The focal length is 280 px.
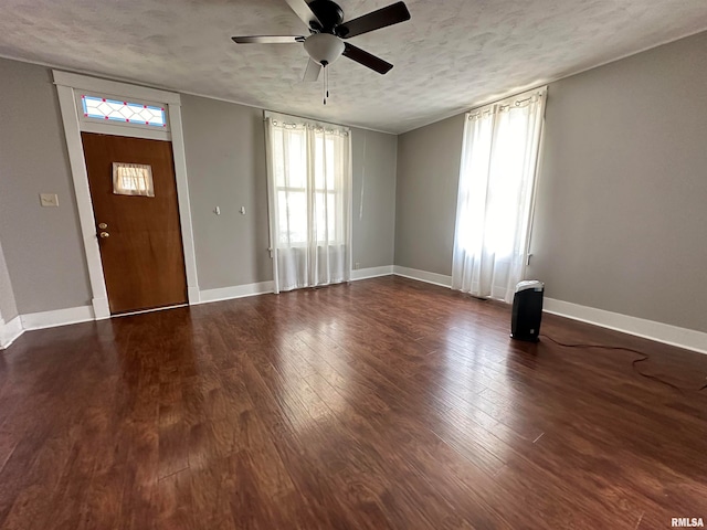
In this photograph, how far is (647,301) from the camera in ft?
9.17

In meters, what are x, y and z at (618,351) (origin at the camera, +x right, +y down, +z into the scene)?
(2.46, 0.81, 2.56)

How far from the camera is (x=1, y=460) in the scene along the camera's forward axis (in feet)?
4.65

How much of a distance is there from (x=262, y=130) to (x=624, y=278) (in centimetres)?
488

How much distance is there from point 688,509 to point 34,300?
5312 millimetres

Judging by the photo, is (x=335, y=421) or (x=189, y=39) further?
(x=189, y=39)

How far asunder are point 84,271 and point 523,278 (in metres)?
5.44

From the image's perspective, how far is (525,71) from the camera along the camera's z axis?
301cm

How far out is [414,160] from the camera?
17.1ft

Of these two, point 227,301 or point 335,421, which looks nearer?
point 335,421

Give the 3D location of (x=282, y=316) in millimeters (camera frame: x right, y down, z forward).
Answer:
(-895, 645, 3463)

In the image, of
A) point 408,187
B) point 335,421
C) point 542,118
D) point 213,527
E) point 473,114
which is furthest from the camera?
point 408,187

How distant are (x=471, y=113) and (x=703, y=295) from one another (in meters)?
3.31

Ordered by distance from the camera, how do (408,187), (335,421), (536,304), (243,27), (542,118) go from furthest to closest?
1. (408,187)
2. (542,118)
3. (536,304)
4. (243,27)
5. (335,421)

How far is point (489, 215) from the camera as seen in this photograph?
157 inches

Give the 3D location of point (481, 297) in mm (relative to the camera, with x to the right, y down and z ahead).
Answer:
(1949, 498, 4211)

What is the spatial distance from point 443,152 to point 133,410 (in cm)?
502

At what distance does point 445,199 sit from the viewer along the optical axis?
475cm

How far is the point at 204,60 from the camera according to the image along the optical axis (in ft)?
9.07

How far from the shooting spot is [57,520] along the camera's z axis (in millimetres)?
1137

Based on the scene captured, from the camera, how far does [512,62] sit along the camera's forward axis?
2.81 metres

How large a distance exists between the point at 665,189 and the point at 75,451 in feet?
16.2
